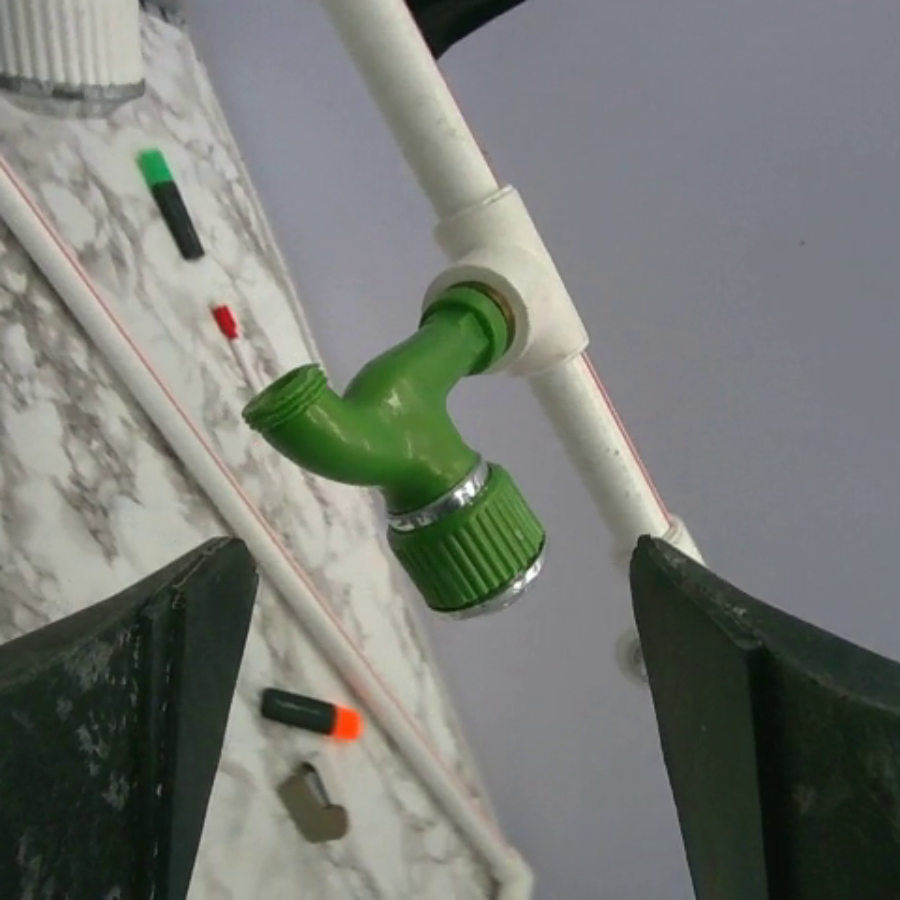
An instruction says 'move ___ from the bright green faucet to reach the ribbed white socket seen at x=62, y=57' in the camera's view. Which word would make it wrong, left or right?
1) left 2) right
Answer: 2
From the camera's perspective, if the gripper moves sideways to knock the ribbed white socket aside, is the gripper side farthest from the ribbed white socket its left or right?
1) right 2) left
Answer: 1
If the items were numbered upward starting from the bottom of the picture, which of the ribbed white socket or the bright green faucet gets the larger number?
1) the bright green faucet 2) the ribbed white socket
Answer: 2
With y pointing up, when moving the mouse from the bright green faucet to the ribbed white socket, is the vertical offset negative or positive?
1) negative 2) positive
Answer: 2
